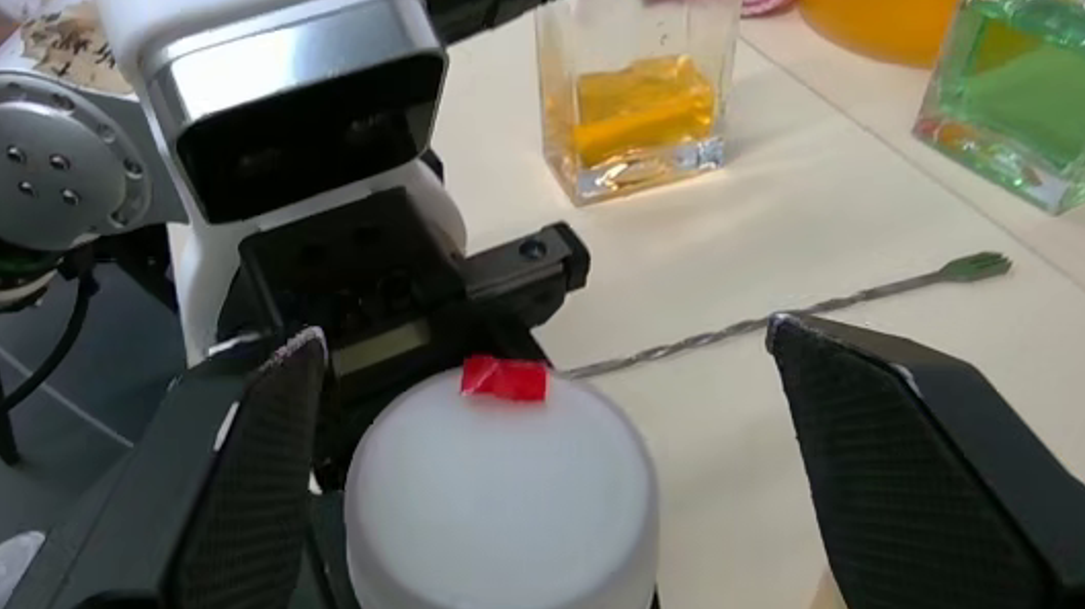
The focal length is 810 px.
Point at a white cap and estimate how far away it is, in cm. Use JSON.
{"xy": [501, 517], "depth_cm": 9.9}
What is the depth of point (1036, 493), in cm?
6.2
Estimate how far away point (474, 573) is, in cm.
9.5
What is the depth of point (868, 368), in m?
0.08
